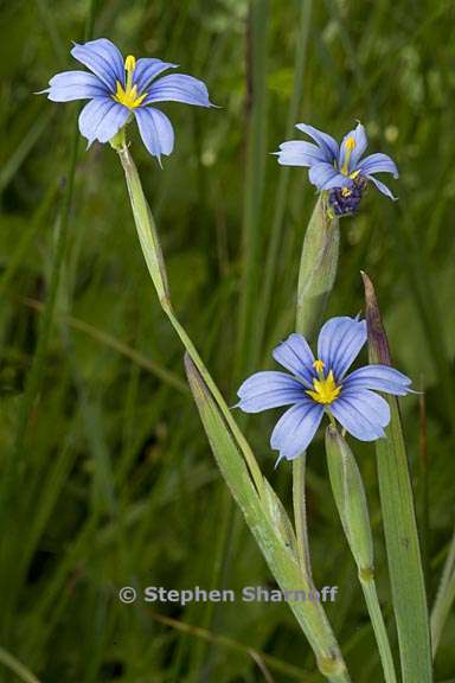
(1) Taking depth into account, what's the distance between the blue flower at x=324, y=388 and the open flower facing camera at x=125, y=94? Round it. Tell me briefly.
Solution: I get 5 cm.
(2) What's the camera's distance to the flower stalk at x=236, y=452? Round it. Tell me briefly.
Solution: It's roughly 25 cm from the lens.
(3) The narrow green leaf at x=398, y=522 is how far from the flower stalk at x=236, y=452? Round it. Tell me briefly.
Solution: It comes to 3 cm.
(4) Need to know how long the green stem at x=165, y=294 is before moving on. Round it. Tell me briefly.
Solution: 6 cm or so.
(5) Does the blue flower at x=324, y=388 measure less than 5.6 cm from side to side? Reply YES or NO.
Solution: YES
(6) Depth to the narrow green leaf at x=398, y=522, please. Round it. Tell me briefly.
Solution: The narrow green leaf at x=398, y=522 sits about 26 cm away.
